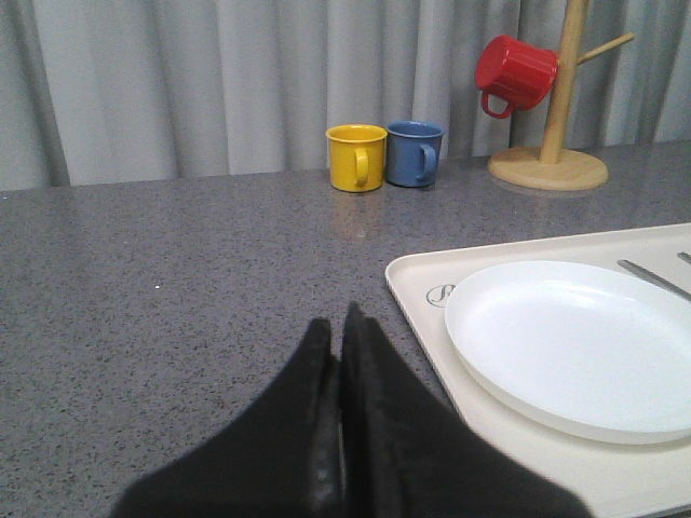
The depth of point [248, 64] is six hundred sixty-eight millimetres.
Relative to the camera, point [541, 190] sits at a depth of six hundred sixty-four millimetres.
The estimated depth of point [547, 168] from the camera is six hundred ninety-nine millimetres.
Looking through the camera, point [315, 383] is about eighty-eight millimetres away.
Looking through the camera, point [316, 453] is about seventy millimetres away.
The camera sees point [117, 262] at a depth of five hundred one millimetres.
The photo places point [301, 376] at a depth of ninety-one millimetres.
